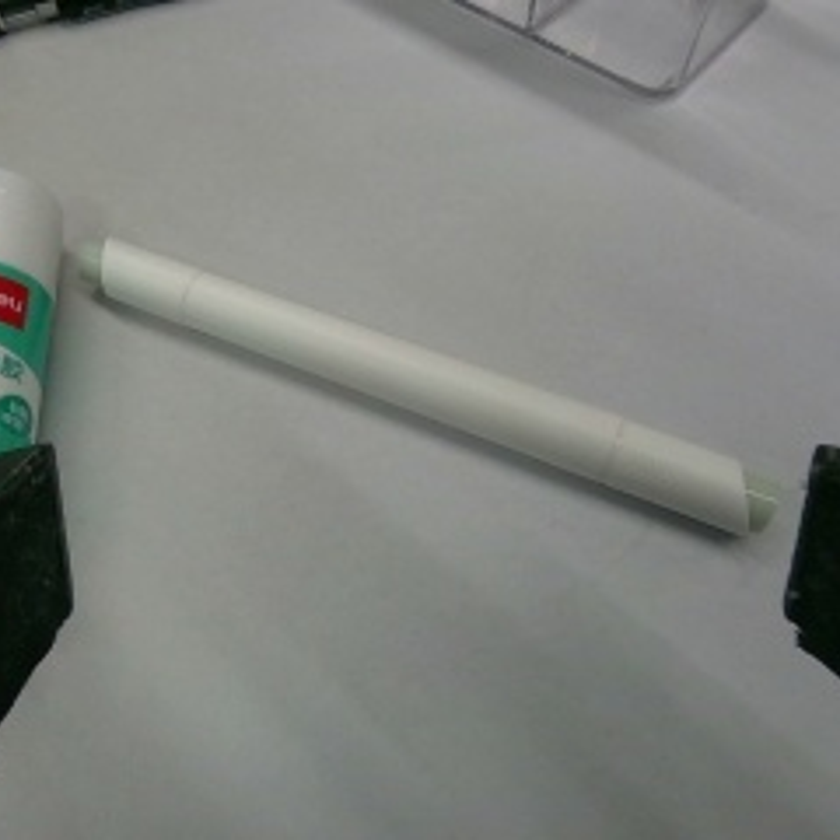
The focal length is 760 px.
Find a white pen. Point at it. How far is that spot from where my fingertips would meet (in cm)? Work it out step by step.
Where the fingertips would meet: at (415, 463), depth ≈ 11.2 cm
White pen: at (642, 463), depth ≈ 13.7 cm
Forward = object depth - fingertip depth = 13.7 - 11.2 = 2.5 cm
Right of the fingertips ≈ 4.3 cm
Down from the fingertips ≈ 0.1 cm
Straight-line distance = √(forward² + right² + down²) = √(2.5² + 4.3² + 0.1²) = 5.0 cm
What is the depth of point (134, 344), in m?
0.16
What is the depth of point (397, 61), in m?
0.21
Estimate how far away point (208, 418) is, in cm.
15.5
